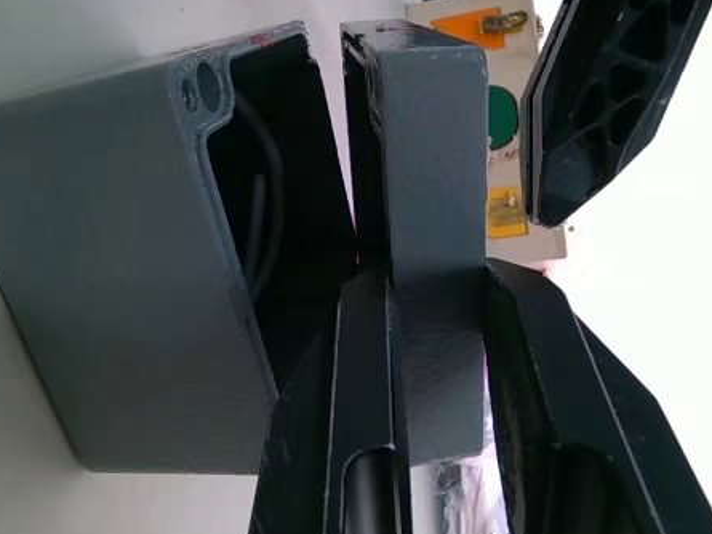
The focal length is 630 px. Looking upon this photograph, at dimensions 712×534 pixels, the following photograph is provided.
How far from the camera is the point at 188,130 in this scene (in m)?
0.09

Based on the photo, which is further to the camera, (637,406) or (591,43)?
(591,43)

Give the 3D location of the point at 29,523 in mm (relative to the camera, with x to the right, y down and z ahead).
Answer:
(-56, 44, 105)

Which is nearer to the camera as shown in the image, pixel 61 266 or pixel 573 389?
pixel 573 389

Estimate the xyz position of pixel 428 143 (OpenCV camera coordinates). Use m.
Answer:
(0.010, -0.018, 0.091)

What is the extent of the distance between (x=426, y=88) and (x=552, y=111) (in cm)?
5.8

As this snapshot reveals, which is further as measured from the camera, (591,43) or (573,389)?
(591,43)

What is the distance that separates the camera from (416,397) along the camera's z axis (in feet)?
0.34

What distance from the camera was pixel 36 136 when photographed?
0.09 metres

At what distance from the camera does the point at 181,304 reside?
0.10m

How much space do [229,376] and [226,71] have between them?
5.0cm

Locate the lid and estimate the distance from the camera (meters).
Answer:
[426, 221], 0.095 meters

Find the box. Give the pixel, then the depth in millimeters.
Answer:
(106,283), 99 millimeters

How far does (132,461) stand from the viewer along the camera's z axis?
0.12 metres

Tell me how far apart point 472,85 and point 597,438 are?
0.05 metres

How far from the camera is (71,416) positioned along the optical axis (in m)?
0.11

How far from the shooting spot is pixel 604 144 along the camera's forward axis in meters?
0.14

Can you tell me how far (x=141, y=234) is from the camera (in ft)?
0.31

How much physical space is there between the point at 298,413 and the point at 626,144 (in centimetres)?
10.1
